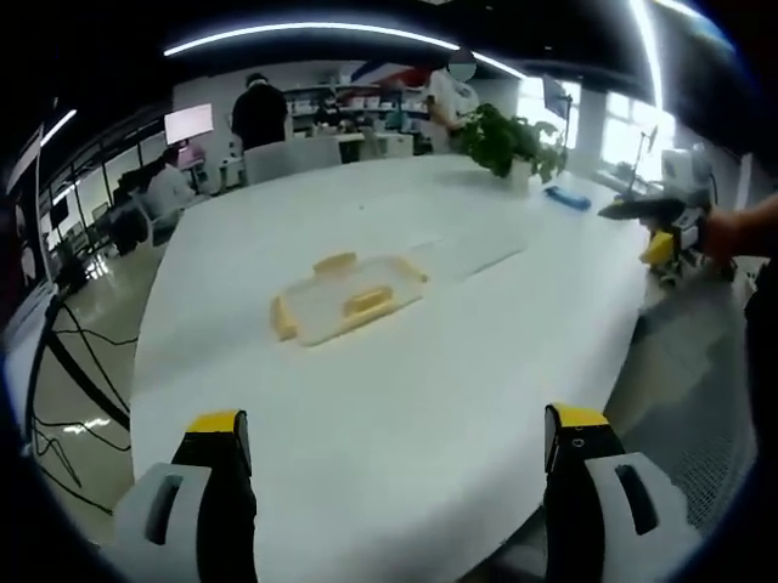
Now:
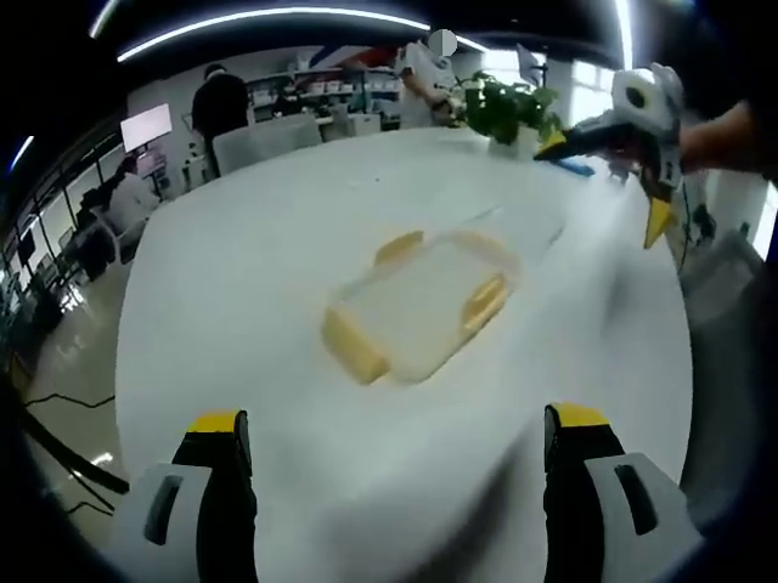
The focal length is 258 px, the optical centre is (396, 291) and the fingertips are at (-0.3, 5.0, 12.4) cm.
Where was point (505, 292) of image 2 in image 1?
[394, 301]
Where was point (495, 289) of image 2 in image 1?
[380, 296]
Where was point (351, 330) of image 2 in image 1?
[282, 311]
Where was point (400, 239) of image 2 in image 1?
[333, 258]
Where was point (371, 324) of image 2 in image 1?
[298, 310]
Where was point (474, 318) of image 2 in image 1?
[356, 314]
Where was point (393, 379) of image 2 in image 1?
[297, 342]
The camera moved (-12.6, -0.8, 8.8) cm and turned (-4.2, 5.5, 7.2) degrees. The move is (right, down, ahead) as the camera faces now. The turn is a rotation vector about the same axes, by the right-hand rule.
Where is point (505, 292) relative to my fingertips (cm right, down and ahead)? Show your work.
Same point in image 1: (394, 301)
Lens distortion: small
Without the rotation = (394, 301) rotated by (4.2, -5.5, -7.2) degrees = (369, 284)
Disparity in x = 369 - 505 = -136 px
Pixels from centre = 369 - 396 = -27 px
Depth = (focal length * move right - pixels from centre * move ahead) / disparity = (258 * (-12.6) - (-27) * 8.8) / (-136) = (-3250.8 - (-237.6)) / (-136) = -3013.2 / (-136) = 22.2 cm
Right of the camera ~ 9.9 cm
Down from the camera ~ 0.1 cm
Offset = (right, down, depth) - fingertips = (9.9, 0.1, 22.2) - (-0.3, 5.0, 12.4) = (10.2, -4.9, 9.8) cm
Would closing now pinch that exact spot? no
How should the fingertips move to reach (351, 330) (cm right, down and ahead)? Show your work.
Same point in image 1: (282, 311)
Lens distortion: too large to triangulate
Depth by eye ~ 18.4 cm
Right of the camera = (x - centre x) * depth / focal length = (351 - 396) * 18.4 / 258 = -3.2 cm
Down from the camera = (y - centre y) * depth / focal length = (330 - 291) * 18.4 / 258 = 2.8 cm
Offset = (right, down, depth) - fingertips = (-3.2, 2.8, 18.4) - (-0.3, 5.0, 12.4) = (-2.9, -2.2, 6.0) cm
Would closing now pinch that exact spot? no
